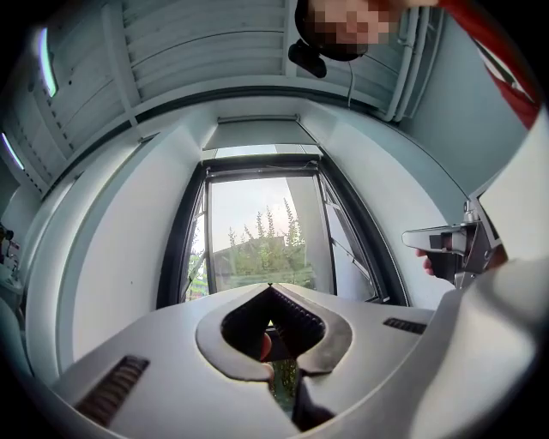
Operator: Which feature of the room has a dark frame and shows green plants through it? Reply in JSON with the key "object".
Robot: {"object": "window"}
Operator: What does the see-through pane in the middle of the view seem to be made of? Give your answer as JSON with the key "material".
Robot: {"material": "glass"}
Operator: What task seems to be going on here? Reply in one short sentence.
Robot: Someone seems to be holding or adjusting a gripper device in front of a window.
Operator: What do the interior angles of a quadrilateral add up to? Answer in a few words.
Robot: 360 degrees
Operator: I need to know: is the spot seen at 257,132 over 400 millimetres from the camera? (Y/N)
Robot: Y
